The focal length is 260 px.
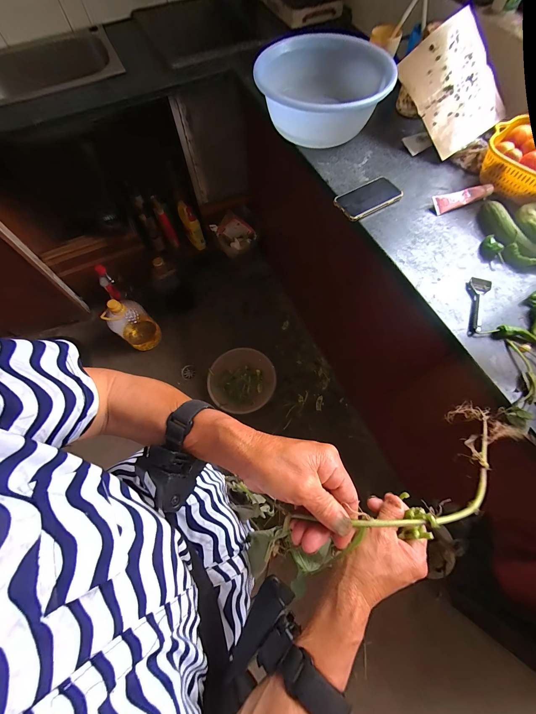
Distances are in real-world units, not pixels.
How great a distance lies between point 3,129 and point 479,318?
1384mm

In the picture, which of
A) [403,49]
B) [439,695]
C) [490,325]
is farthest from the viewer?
[439,695]

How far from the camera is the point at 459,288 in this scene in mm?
512

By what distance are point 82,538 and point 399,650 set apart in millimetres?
1319

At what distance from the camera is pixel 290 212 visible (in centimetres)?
134.5

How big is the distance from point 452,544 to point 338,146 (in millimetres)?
1354

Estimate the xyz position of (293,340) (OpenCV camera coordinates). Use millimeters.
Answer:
(140, -88, 1408)

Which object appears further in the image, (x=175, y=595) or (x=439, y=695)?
(x=439, y=695)

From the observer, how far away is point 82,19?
3.287 feet

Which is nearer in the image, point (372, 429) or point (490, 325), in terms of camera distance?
point (490, 325)

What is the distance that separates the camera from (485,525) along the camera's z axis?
2.921 feet

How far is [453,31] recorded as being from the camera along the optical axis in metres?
0.577

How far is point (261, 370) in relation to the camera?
4.138ft

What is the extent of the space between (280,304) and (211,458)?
1288mm

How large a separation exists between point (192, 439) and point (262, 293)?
1309mm

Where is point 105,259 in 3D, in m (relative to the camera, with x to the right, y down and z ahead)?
(-0.797, -0.476, 1.269)

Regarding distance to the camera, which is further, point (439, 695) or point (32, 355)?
point (439, 695)

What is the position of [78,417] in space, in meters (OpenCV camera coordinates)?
(-0.171, 0.055, 0.233)

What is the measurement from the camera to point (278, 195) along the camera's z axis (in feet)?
4.150

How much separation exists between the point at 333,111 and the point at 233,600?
35.11 inches

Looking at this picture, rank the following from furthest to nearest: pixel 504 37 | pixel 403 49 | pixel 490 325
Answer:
1. pixel 403 49
2. pixel 504 37
3. pixel 490 325

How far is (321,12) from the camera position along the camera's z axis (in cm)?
83.2

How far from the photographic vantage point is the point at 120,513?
19.5cm
